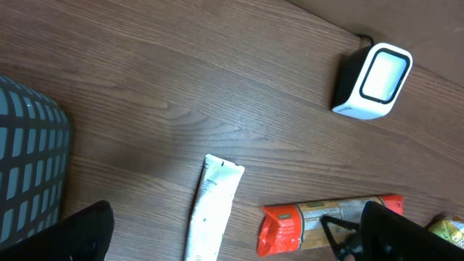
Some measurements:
the tube at pixel 221,175 depth value (mm): 391
the tube at pixel 221,175 sideways correction (mm; count right as positive): -20
